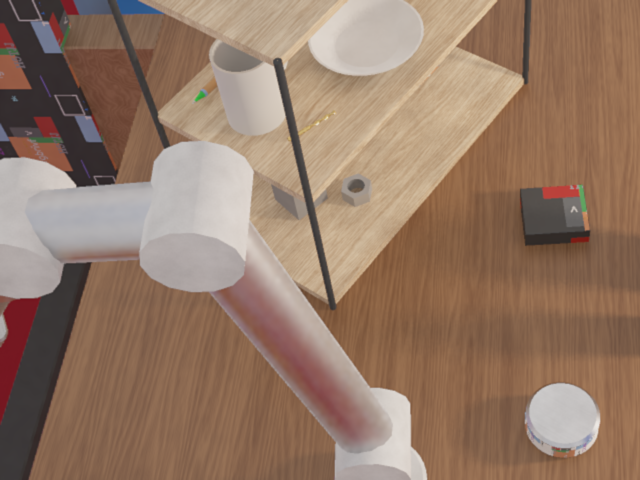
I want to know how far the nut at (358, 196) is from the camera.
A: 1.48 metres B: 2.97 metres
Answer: A: 1.48 metres
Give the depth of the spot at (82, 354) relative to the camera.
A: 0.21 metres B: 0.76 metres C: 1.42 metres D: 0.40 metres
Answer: C: 1.42 metres
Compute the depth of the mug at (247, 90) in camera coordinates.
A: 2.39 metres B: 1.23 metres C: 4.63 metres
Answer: B: 1.23 metres
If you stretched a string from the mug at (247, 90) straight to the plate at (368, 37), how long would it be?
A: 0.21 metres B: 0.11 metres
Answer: A: 0.21 metres
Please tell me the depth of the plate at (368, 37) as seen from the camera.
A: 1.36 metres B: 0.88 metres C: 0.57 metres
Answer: A: 1.36 metres
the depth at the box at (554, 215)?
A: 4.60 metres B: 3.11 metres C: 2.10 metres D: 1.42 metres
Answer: D: 1.42 metres
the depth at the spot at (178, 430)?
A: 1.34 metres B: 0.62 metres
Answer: A: 1.34 metres
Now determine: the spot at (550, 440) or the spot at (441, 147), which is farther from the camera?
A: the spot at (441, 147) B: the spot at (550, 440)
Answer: A: the spot at (441, 147)
